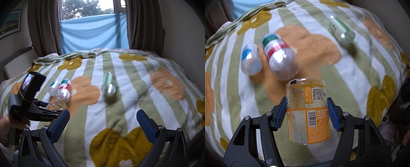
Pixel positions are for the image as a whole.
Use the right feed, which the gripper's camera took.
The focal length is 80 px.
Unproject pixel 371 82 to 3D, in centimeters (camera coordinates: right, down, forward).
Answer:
(17.5, 1.0, 16.6)

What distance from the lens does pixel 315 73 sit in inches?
7.26

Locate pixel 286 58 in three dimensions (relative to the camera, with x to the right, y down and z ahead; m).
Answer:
(-0.040, -0.040, 0.146)

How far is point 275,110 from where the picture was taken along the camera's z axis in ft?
0.264

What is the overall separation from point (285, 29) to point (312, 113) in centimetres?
29.3

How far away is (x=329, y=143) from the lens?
12.4cm

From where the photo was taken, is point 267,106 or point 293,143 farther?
point 267,106

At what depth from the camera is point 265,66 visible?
0.190 meters

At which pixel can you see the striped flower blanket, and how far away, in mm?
[352,72], 182 mm

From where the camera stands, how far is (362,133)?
0.050 metres

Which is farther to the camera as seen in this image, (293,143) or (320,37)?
(320,37)

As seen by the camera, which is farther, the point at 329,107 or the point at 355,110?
the point at 355,110

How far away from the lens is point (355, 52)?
210 millimetres

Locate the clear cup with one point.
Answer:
(308, 113)

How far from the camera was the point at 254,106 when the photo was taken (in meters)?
0.150

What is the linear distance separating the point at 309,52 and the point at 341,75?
102mm

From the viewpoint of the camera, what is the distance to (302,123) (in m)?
0.077

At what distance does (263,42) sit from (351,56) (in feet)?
0.800

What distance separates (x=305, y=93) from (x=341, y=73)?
129mm
